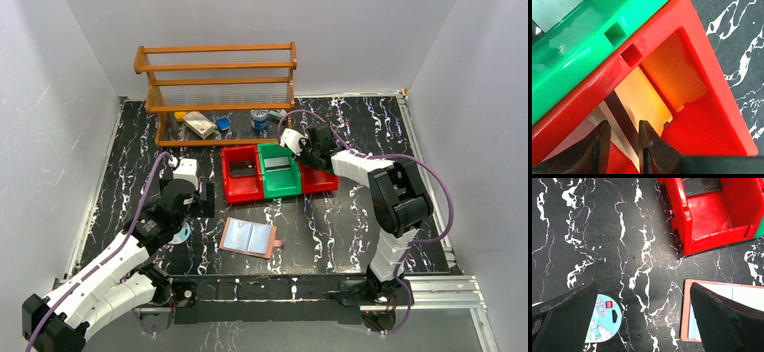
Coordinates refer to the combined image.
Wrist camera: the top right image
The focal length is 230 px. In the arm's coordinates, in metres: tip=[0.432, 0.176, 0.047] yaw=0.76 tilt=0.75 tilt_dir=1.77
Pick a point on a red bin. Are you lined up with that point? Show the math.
Red bin: pixel (726, 116)
Spot straight below the gripper: (607, 113)
Gap right in the picture ~ 0.044 m
Gap up in the picture ~ 0.012 m
Picture right, in the arm's axes = (cos(yaw), sin(yaw)) = (cos(0.76), sin(0.76)) = (0.725, 0.689)
Picture up, in the arm's axes = (-sin(yaw), cos(yaw)) = (-0.689, 0.725)
Move = gap right * picture right + gap up * picture up = 0.044 * (0.725, 0.689) + 0.012 * (-0.689, 0.725) = (0.024, 0.039) m
New position = tip + move = (0.432, 0.176) + (0.024, 0.039) = (0.456, 0.215) m
Length of the move = sqrt(0.024**2 + 0.039**2) = 0.046 m
Lined up (within 0.02 m)? 0.046 >= 0.02, so no
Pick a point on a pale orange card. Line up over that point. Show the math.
Pale orange card: pixel (645, 98)
Spot straight below the gripper: (607, 113)
Gap right in the picture ~ 0.033 m
Gap up in the picture ~ 0.007 m
Picture right, in the arm's axes = (cos(yaw), sin(yaw)) = (cos(0.76), sin(0.76)) = (0.725, 0.689)
Picture up, in the arm's axes = (-sin(yaw), cos(yaw)) = (-0.689, 0.725)
Move = gap right * picture right + gap up * picture up = 0.033 * (0.725, 0.689) + 0.007 * (-0.689, 0.725) = (0.019, 0.028) m
New position = tip + move = (0.432, 0.176) + (0.019, 0.028) = (0.451, 0.204) m
Length of the move = sqrt(0.019**2 + 0.028**2) = 0.034 m
Lined up before the move (within 0.02 m)? 0.034 >= 0.02, so no
